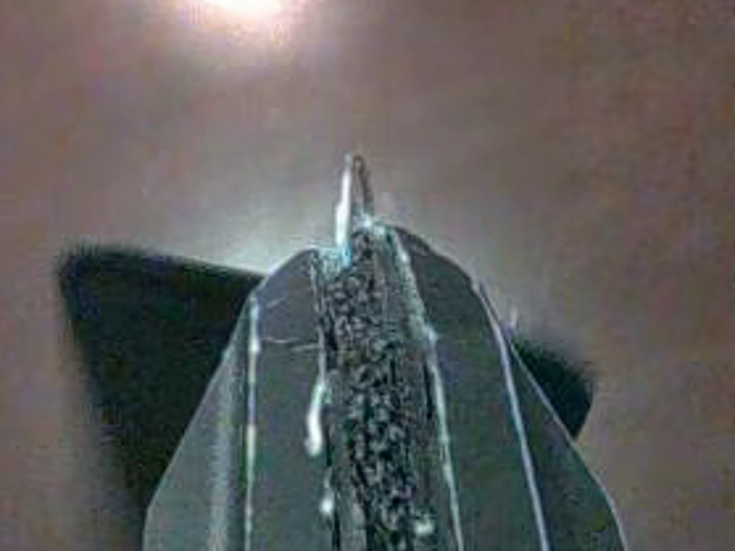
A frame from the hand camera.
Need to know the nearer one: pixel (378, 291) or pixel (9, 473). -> pixel (378, 291)
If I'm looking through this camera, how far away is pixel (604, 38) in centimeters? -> 30.0
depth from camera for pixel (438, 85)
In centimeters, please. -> 30.9
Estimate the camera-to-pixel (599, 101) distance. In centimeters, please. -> 28.9
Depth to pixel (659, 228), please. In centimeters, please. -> 26.4
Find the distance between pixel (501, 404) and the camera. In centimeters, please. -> 8.2
